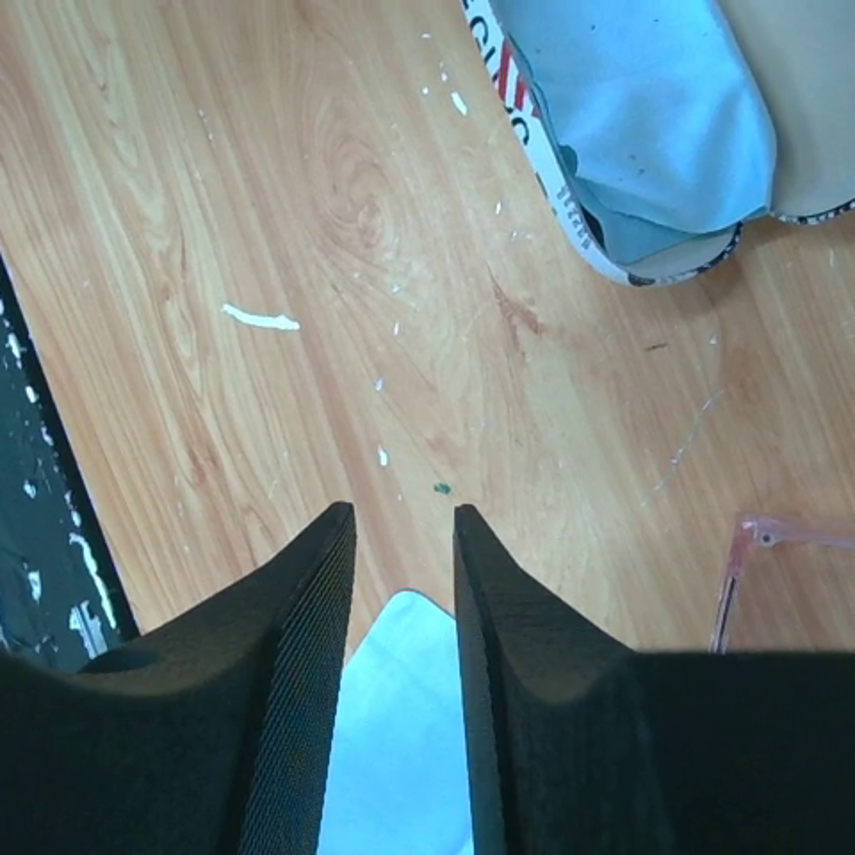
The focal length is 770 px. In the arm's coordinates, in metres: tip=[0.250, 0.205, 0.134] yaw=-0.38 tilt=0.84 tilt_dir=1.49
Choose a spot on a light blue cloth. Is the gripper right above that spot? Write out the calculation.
Light blue cloth: at (640, 79)
Spot straight below the gripper: (523, 456)
Error right in the image ≈ 0.038 m
Error up in the image ≈ 0.112 m
Image right, in the arm's axes = (cos(yaw), sin(yaw)) = (cos(-0.38), sin(-0.38)) = (0.929, -0.371)
Image up, in the arm's axes = (-sin(yaw), cos(yaw)) = (0.371, 0.929)
Move = error right * image right + error up * image up = 0.038 * (0.929, -0.371) + 0.112 * (0.371, 0.929) = (0.077, 0.090) m
New position = tip + move = (0.250, 0.205) + (0.077, 0.090) = (0.327, 0.295) m
Length of the move = sqrt(0.077^2 + 0.090^2) = 0.118 m
Lined up (within 0.02 m)? 0.118 >= 0.02, so no
